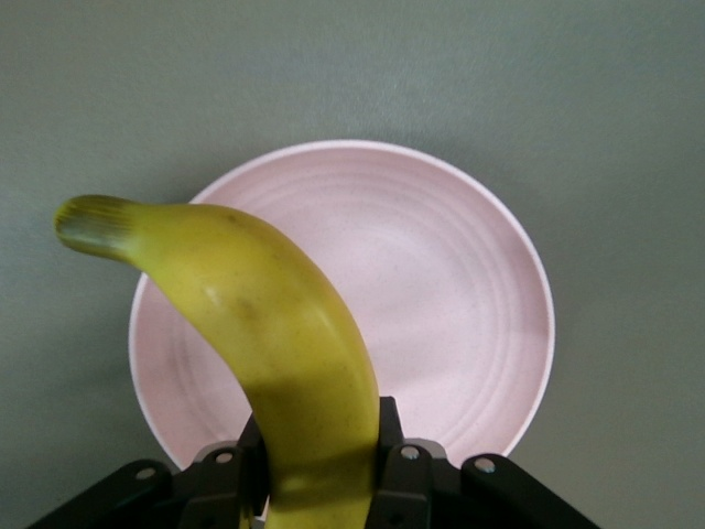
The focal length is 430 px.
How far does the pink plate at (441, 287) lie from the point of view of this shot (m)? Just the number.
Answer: 0.212
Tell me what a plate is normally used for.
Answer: A plate is normally used for holding and serving food.
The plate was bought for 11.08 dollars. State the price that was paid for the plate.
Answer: The plate cost 11.08 dollars.
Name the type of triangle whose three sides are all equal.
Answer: An equilateral triangle.
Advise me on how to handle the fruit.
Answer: Grip it gently to avoid bruising.
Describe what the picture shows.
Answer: A black gripper holds a yellow banana above a round pink plate on a plain grey-green surface.
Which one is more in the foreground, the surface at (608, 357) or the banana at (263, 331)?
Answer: banana at (263, 331)
